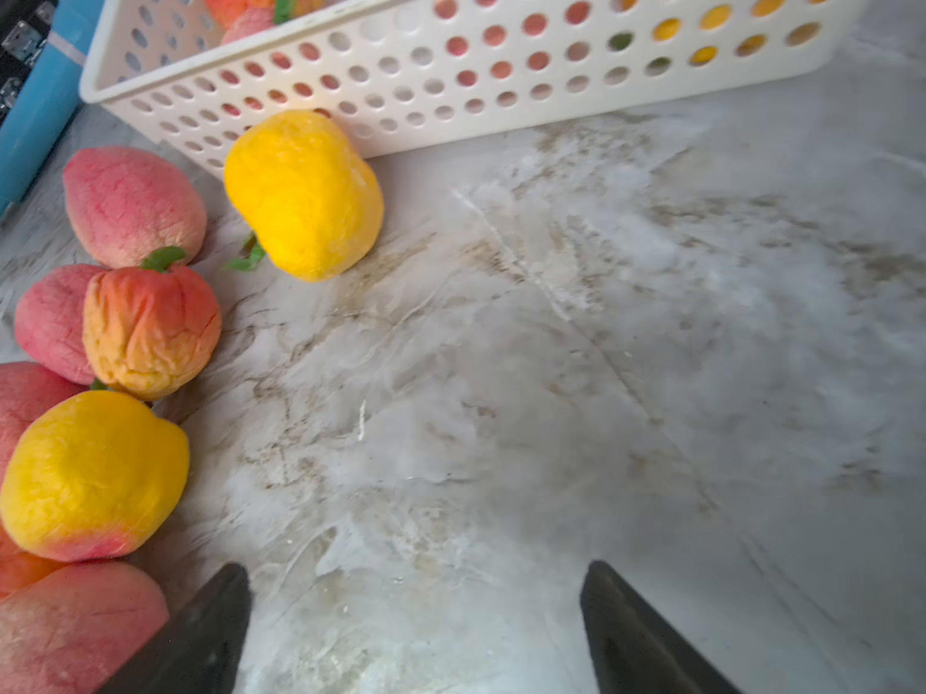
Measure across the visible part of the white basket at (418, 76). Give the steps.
Actual span ≈ 29.9 cm
Edges: (80, 87), (733, 87)
Span in pixels = 733 - 80 = 653 px
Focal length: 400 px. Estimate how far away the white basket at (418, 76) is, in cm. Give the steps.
Distance from the camera = focal length × actual span / span in pixels = 400 × 29.9 / 653 = 18.3 cm
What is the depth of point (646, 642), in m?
0.071
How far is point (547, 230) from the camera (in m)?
0.183
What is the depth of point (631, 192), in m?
0.173
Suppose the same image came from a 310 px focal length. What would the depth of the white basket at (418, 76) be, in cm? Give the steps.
Distance from the camera = focal length × actual span / span in pixels = 310 × 29.9 / 653 = 14.2 cm
